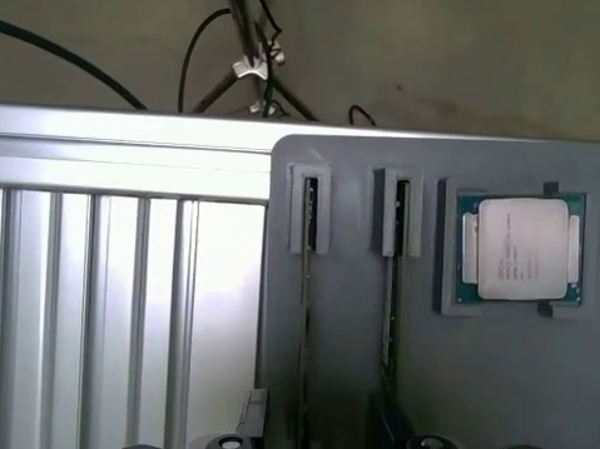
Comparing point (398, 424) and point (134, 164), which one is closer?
point (398, 424)

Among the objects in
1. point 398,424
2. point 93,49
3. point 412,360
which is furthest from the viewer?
point 93,49

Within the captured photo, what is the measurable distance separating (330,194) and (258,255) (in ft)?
0.16

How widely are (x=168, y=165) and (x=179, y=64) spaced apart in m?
0.93

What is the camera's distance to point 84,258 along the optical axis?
0.22 meters

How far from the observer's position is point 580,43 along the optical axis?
3.613ft

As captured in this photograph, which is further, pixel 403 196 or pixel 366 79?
pixel 366 79

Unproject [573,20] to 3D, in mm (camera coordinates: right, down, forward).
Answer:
(604, -452, 1099)

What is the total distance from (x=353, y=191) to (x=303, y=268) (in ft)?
0.13

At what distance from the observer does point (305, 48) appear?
1.07 meters

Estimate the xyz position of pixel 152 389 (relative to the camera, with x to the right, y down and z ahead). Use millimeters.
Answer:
(-67, 75, 222)

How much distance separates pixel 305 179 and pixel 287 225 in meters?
0.03

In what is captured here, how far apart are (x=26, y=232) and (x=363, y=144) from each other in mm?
155

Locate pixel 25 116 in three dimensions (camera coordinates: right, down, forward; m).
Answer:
(-0.122, -0.048, 0.213)

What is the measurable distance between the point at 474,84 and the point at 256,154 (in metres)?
1.00

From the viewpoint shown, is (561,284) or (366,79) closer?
(561,284)

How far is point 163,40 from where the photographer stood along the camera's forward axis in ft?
3.48

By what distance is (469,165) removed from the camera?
216 millimetres

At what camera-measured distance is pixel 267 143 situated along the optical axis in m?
0.22

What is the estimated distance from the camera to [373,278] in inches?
8.55

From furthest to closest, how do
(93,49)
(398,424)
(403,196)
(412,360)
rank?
(93,49), (412,360), (403,196), (398,424)

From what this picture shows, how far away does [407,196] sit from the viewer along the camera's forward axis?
0.19 m

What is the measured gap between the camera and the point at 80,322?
8.64 inches
